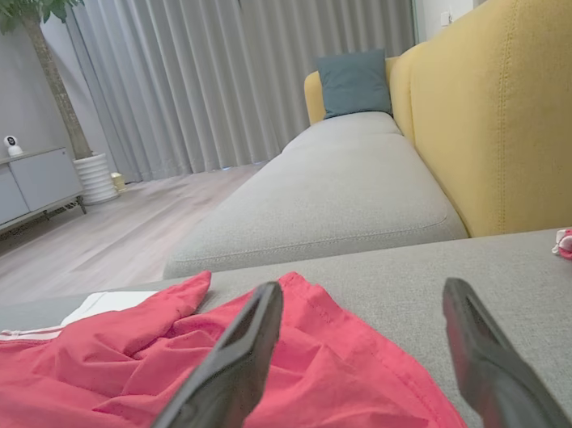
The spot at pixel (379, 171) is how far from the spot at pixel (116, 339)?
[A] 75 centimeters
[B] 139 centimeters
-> A
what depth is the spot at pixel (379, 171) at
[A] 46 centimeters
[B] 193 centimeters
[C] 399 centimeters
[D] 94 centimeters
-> D
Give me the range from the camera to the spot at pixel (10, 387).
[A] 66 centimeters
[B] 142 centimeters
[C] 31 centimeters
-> C
